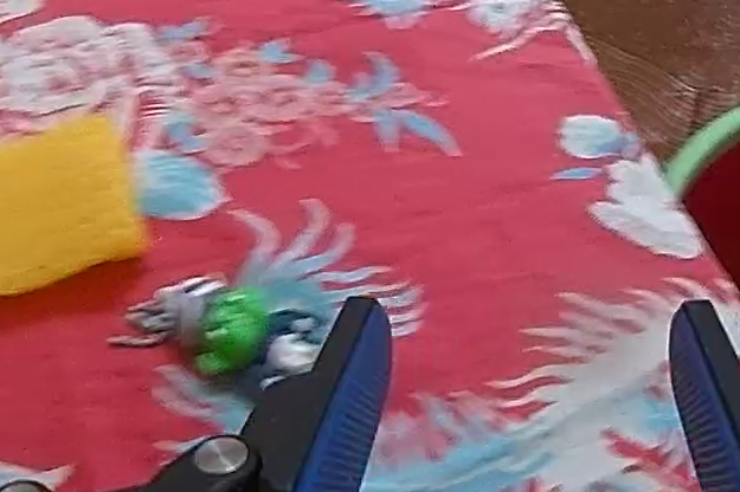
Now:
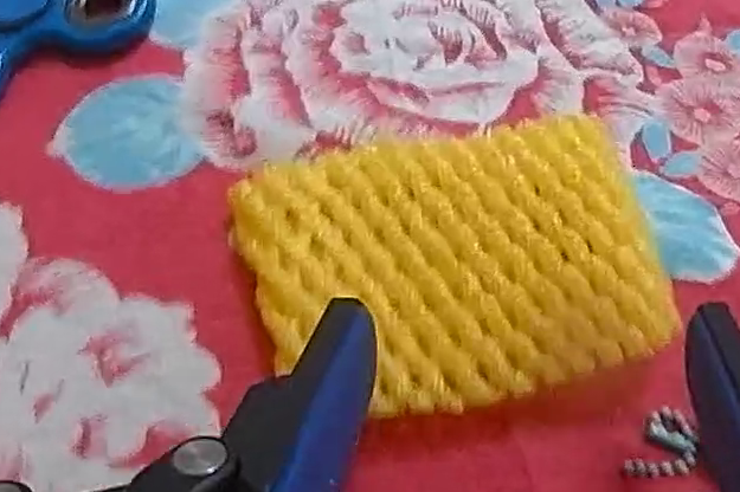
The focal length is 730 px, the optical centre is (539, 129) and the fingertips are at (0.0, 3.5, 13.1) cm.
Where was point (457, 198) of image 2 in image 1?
[18, 174]
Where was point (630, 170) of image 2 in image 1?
[146, 151]
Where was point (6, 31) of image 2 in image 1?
out of view
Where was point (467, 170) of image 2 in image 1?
[25, 158]
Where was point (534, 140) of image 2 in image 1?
[64, 134]
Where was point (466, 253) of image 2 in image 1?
[18, 206]
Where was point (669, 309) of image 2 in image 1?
[136, 235]
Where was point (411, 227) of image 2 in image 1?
out of view
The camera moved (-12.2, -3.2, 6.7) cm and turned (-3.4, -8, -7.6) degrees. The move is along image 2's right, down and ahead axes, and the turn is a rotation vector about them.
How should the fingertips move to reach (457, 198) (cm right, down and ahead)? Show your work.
Match in image 1: (18, 174)
Lens distortion: too large to triangulate
Depth by eye ≈ 14.4 cm
Right of the camera = (x - centre x) * depth / focal length = (457 - 539) * 14.4 / 730 = -1.6 cm
Down from the camera = (y - centre y) * depth / focal length = (198 - 129) * 14.4 / 730 = 1.4 cm
Offset = (right, down, depth) - fingertips = (-1.6, 1.4, 14.4) - (0.0, 3.5, 13.1) = (-1.6, -2.1, 1.3) cm
Is that point where the fingertips would close? no
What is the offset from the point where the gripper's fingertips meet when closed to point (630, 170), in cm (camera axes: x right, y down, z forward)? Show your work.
Match in image 1: (146, 151)
Lens distortion: too large to triangulate
Depth by eye ≈ 17.8 cm
Right of the camera = (x - centre x) * depth / focal length = (630 - 539) * 17.8 / 730 = 2.2 cm
Down from the camera = (y - centre y) * depth / focal length = (170 - 129) * 17.8 / 730 = 1.0 cm
Offset = (right, down, depth) - fingertips = (2.2, 1.0, 17.8) - (0.0, 3.5, 13.1) = (2.2, -2.5, 4.7) cm
Is that point where the fingertips would close? no
